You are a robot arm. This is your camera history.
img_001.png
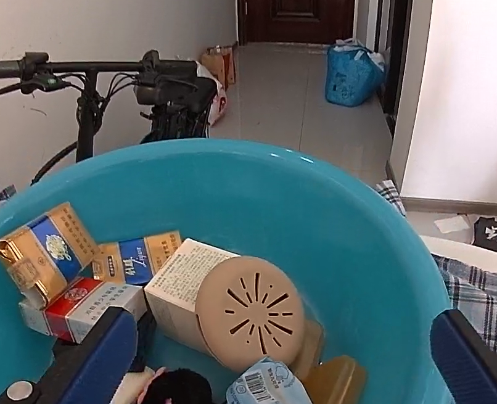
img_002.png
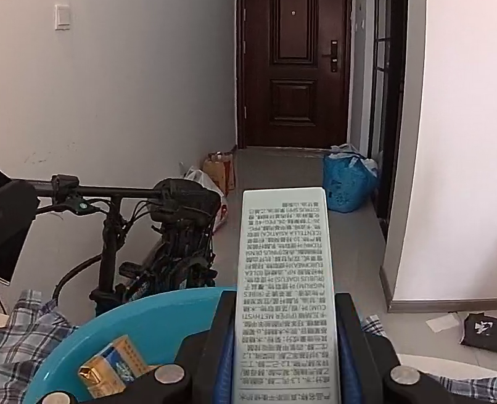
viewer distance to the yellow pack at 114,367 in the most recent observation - 33.3cm
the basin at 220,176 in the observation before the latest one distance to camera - 34.0cm
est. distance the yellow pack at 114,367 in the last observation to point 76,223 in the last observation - 116.7cm
